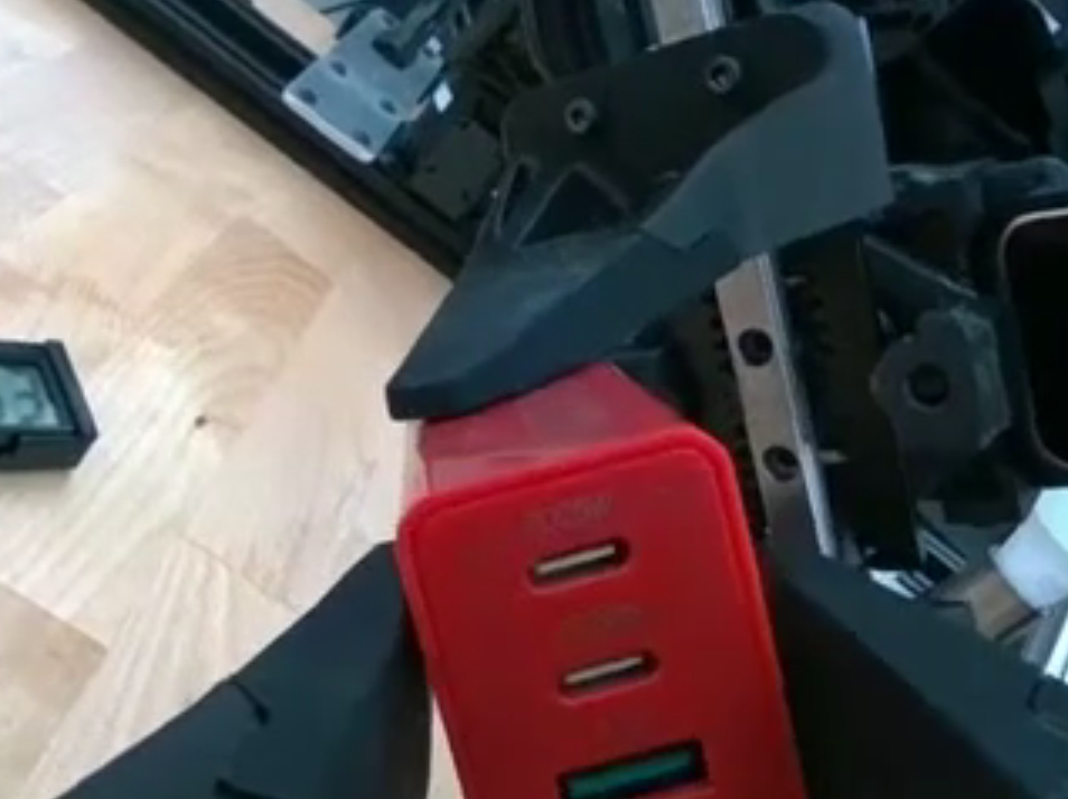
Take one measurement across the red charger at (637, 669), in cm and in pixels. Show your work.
Real size ≈ 2.7 cm
Edge pixels: (443, 721), (767, 635)
Size in the image = sqrt((767 - 443)^2 + (721 - 635)^2) = 335 px
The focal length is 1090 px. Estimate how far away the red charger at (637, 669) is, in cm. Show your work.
Depth = focal length * real size / size in the image = 1090 * 2.7 / 335 = 8.8 cm
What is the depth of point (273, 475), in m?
0.345
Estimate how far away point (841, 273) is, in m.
0.171
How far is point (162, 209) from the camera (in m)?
0.407
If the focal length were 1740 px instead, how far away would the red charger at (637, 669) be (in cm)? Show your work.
Depth = focal length * real size / size in the image = 1740 * 2.7 / 335 = 14.0 cm
